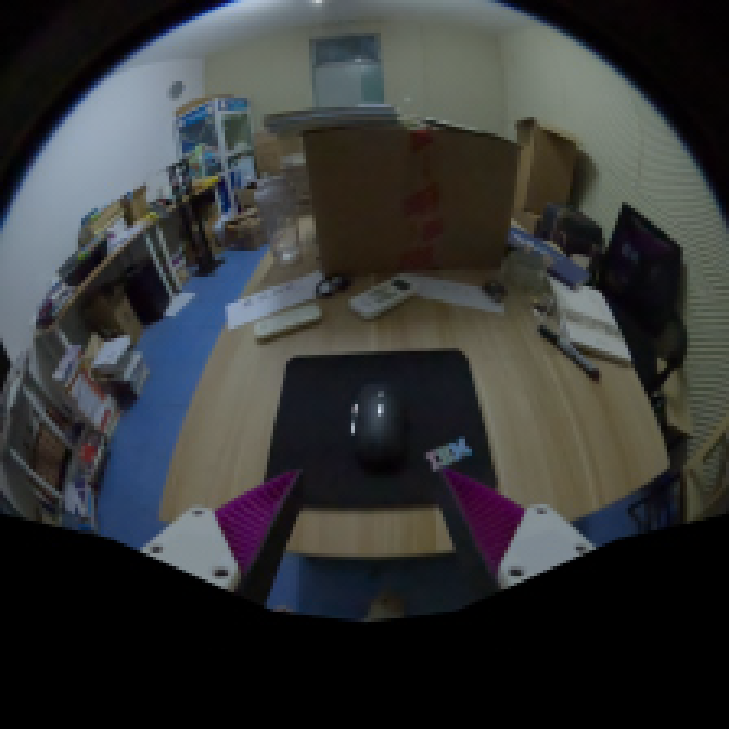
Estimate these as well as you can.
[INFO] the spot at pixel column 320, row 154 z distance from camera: 37.4 cm.
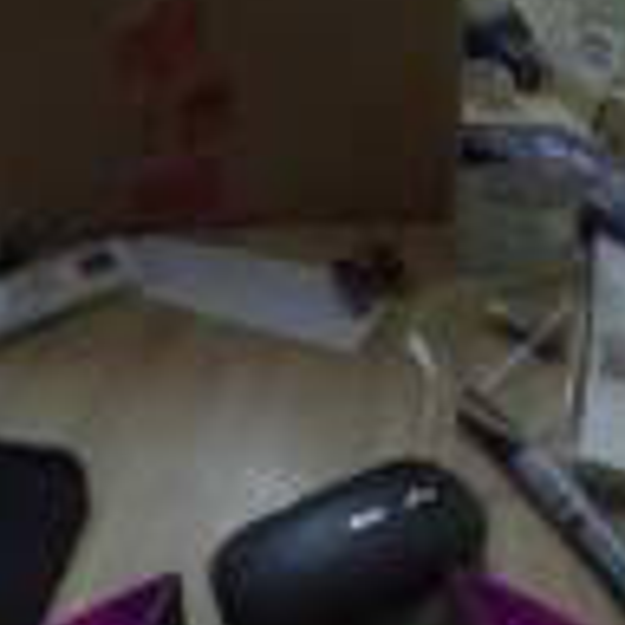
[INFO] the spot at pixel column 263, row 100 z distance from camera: 38.9 cm.
